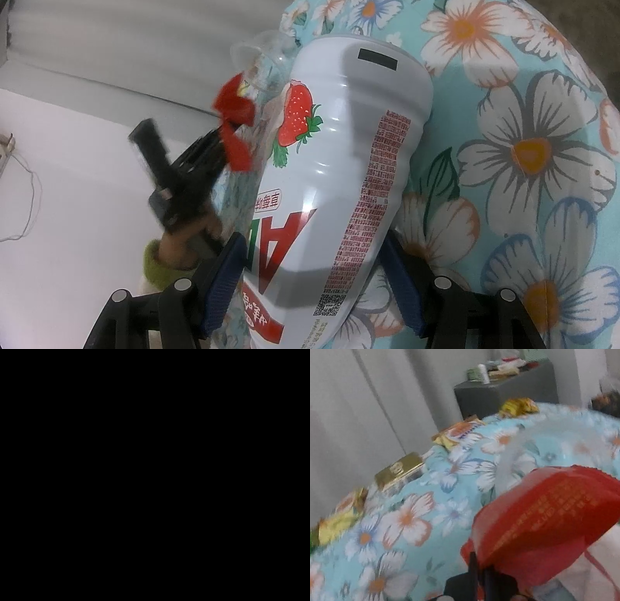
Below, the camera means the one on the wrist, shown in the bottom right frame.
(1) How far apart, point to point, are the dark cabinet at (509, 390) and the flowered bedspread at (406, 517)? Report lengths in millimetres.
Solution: 944 mm
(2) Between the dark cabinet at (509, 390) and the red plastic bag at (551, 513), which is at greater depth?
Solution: the dark cabinet
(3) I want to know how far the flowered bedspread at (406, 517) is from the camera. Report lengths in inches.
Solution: 9.0 in
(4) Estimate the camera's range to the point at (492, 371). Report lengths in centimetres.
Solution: 110.3 cm
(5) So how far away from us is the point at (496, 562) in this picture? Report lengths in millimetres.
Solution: 97 mm
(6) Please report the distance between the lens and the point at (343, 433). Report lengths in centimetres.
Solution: 79.2 cm
